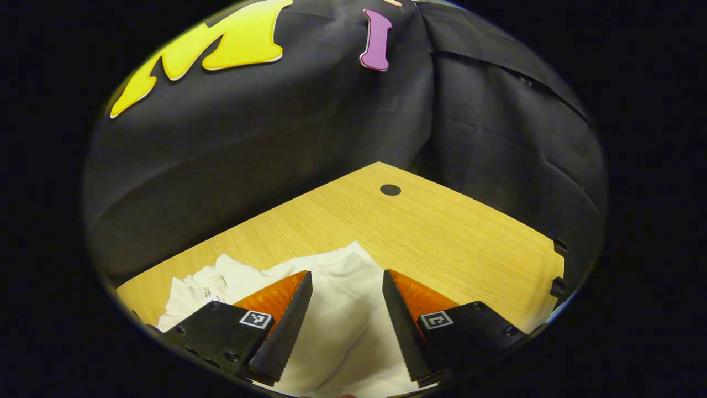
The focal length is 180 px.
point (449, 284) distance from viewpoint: 0.202 m.
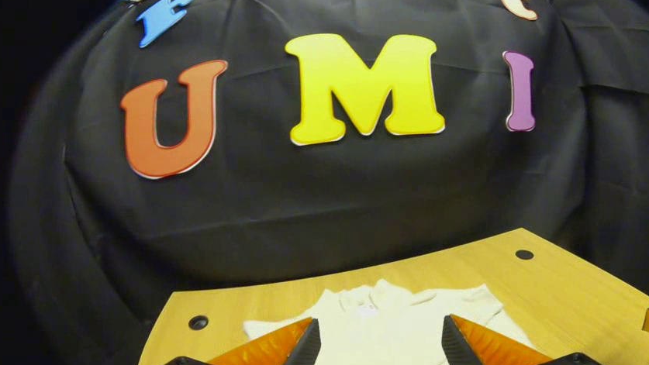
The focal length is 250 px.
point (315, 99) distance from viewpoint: 0.485 m.
